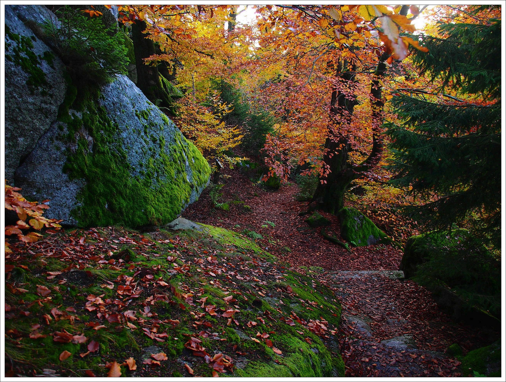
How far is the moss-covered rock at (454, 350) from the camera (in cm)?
371.7
